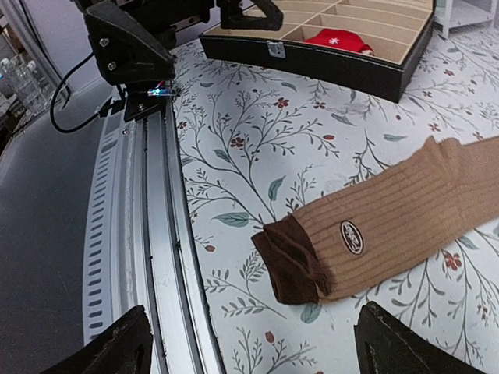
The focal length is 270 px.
In a left-to-right scan of the image, is the brown knit met before or after the midpoint? after
If the camera panned left, would the brown knit's distance from the centre of the view grow? yes
